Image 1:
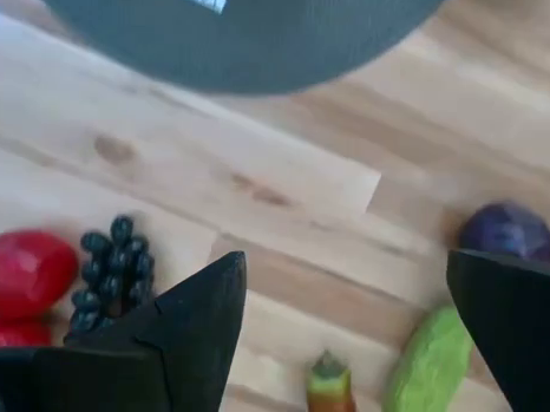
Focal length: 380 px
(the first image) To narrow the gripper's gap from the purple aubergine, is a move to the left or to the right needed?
Right.
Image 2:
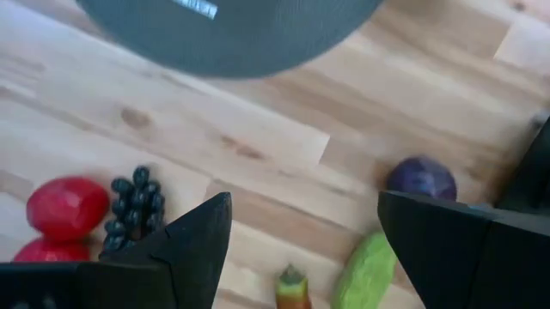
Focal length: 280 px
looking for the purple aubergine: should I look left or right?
Right.
